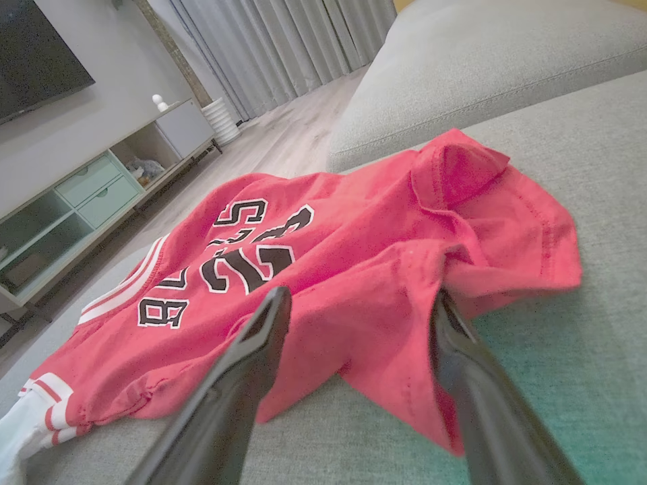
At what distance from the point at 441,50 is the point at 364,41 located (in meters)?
3.005

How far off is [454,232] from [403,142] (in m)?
0.431

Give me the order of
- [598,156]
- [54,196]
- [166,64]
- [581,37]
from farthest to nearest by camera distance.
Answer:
[166,64], [54,196], [581,37], [598,156]

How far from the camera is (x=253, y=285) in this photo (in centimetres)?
24.3

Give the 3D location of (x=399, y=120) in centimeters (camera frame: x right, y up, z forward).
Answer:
(12.7, 20.1, 56.0)

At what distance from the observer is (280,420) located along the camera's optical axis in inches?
6.09

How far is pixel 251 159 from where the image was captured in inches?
96.04

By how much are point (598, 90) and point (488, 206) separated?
0.620 ft

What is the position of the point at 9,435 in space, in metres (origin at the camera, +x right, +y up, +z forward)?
(-0.250, -0.153, 0.261)

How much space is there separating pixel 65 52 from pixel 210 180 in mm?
1256

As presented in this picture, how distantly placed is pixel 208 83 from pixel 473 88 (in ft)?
11.892

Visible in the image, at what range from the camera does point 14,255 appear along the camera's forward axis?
1.720 metres

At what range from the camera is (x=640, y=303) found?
0.370ft

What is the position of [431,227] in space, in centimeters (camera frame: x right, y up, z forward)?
(5.9, 0.8, 17.8)

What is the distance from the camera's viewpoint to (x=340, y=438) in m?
0.134

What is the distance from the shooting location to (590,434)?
9.4cm

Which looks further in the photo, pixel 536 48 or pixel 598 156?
pixel 536 48

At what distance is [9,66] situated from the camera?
2089 mm

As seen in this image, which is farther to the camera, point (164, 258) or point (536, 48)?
point (536, 48)

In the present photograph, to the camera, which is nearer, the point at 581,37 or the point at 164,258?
the point at 164,258

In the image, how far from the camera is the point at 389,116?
0.577 meters

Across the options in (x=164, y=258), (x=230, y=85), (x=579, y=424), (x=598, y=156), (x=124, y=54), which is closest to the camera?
(x=579, y=424)

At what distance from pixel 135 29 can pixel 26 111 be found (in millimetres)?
1389
